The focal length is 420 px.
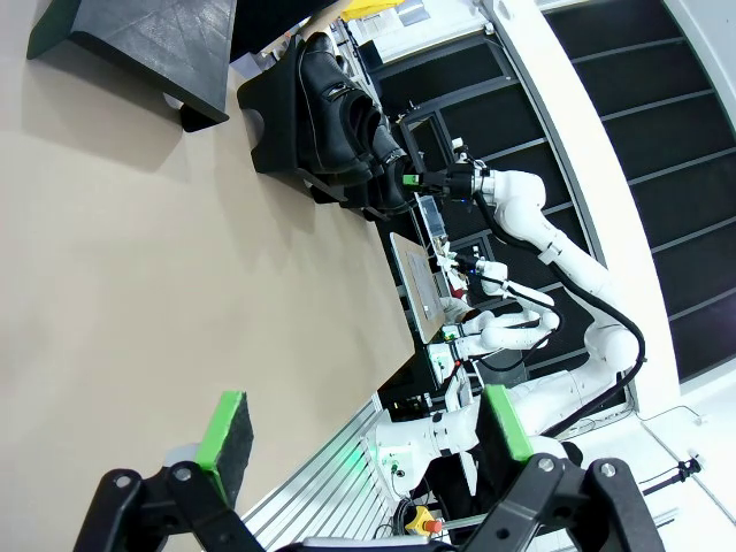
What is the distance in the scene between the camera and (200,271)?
390 millimetres

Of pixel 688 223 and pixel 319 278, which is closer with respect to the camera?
pixel 319 278

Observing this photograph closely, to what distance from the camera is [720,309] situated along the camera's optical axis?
3.57m

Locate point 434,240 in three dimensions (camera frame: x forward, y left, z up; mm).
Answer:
(4540, -734, 455)

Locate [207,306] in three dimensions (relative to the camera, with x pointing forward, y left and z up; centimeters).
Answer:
(38.5, 15.5, -2.4)

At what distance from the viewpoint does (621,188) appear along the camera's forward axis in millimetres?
3903

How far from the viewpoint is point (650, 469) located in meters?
2.95

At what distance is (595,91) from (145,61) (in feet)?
16.57

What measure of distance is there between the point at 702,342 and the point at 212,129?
17.107 ft

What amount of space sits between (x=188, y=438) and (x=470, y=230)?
4766mm

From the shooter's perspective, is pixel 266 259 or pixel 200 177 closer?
pixel 200 177

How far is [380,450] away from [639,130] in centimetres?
468.0

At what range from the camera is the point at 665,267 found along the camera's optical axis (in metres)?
3.77

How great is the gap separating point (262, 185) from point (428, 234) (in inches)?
165.93

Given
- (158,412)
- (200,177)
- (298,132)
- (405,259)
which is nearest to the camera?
(158,412)

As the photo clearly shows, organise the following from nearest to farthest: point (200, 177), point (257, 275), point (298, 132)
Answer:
1. point (200, 177)
2. point (257, 275)
3. point (298, 132)

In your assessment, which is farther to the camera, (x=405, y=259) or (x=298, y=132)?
(x=405, y=259)

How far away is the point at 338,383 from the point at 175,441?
0.35 m

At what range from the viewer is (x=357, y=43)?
4115mm

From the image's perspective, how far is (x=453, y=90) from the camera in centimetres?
477.4

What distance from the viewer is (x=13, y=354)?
17.7cm

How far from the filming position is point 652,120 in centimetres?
374.6

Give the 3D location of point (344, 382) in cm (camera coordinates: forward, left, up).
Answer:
(64.2, 3.6, -15.7)
